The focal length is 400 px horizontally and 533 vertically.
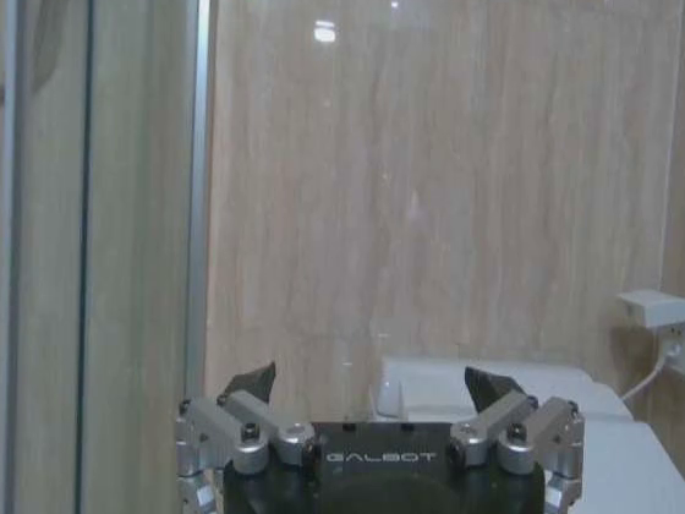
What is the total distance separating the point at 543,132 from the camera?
0.913 meters

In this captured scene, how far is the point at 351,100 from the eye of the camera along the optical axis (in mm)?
891

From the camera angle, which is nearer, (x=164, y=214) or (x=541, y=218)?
(x=164, y=214)

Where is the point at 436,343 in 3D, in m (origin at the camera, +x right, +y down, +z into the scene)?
(0.209, 0.145, 0.896)

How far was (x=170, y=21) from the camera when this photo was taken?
0.744 m

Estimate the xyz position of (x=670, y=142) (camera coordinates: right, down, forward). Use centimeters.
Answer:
(79.2, -20.7, 93.0)

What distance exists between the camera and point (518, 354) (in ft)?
2.967

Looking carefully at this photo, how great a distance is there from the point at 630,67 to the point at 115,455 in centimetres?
125.2

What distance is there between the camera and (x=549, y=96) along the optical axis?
0.916m

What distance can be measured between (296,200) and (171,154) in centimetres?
25.7

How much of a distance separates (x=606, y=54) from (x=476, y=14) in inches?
12.86

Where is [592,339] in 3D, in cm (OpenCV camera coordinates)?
(57.8, 14.3, 90.4)

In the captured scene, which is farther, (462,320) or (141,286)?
(462,320)

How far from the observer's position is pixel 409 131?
898 mm

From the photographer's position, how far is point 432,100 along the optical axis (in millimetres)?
901

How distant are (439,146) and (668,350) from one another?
1.983 feet

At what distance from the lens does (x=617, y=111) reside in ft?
3.028

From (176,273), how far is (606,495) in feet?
2.600

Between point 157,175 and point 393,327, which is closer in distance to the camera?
point 157,175

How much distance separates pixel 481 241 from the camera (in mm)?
902

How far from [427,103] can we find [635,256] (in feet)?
1.845
